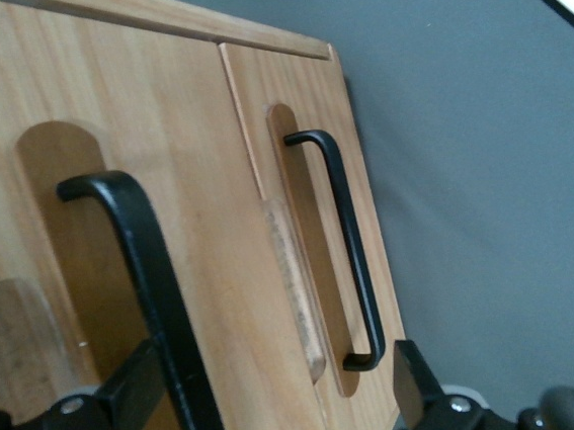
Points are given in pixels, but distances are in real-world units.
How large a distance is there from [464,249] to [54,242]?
12.53 inches

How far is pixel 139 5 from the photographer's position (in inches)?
7.33

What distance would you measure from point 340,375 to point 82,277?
19.2cm

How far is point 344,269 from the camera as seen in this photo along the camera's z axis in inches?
11.76

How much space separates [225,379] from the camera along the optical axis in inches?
7.33

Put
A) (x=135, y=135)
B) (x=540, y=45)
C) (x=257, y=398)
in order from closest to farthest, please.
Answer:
(x=135, y=135)
(x=257, y=398)
(x=540, y=45)

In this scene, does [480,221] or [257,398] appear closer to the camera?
[257,398]

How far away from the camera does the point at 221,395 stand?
182 mm

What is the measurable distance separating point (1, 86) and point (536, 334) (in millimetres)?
397

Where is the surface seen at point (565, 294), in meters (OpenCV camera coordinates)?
(0.228, 0.066, 0.310)

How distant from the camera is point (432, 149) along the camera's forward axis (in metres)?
0.34

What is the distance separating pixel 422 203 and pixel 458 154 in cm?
5.4

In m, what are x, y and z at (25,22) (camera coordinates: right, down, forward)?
(-0.094, -0.069, 0.141)

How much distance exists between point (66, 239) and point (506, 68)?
0.32 meters

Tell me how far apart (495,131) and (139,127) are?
0.888 ft

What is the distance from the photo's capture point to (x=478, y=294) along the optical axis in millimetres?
348

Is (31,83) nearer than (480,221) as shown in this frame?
Yes

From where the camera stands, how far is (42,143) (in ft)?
0.45

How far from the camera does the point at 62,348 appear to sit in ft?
0.44

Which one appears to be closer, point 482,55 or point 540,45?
point 540,45

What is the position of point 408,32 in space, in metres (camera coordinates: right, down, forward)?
(0.102, -0.154, 0.323)

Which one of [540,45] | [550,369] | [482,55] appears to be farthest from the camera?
[550,369]

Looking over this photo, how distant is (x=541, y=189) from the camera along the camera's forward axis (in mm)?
301
